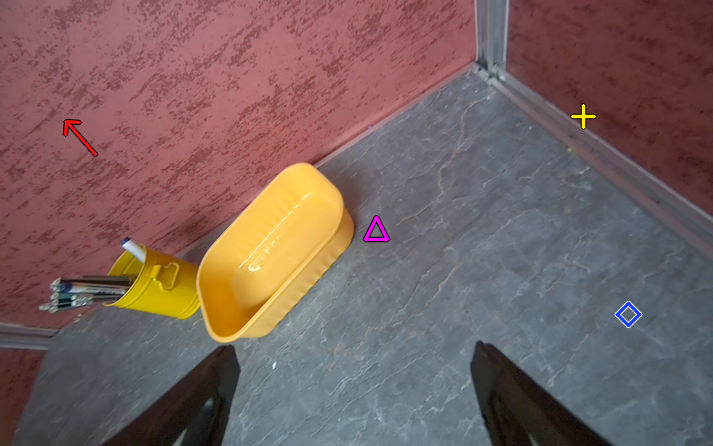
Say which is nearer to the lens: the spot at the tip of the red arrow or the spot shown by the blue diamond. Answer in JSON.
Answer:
{"estimate": "spot shown by the blue diamond"}
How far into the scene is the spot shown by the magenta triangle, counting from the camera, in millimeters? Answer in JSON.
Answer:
{"estimate_mm": 370}
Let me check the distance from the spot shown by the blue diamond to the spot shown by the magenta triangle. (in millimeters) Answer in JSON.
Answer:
{"estimate_mm": 264}
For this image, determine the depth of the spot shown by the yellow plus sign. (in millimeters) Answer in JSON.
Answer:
{"estimate_mm": 340}
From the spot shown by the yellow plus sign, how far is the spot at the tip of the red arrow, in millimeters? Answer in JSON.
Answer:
{"estimate_mm": 712}
